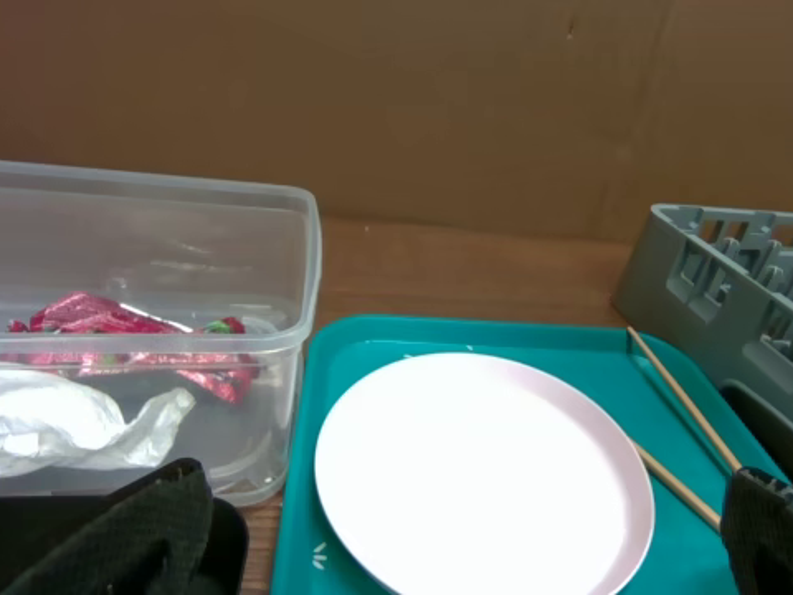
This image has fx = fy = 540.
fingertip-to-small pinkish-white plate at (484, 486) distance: 22 centimetres.
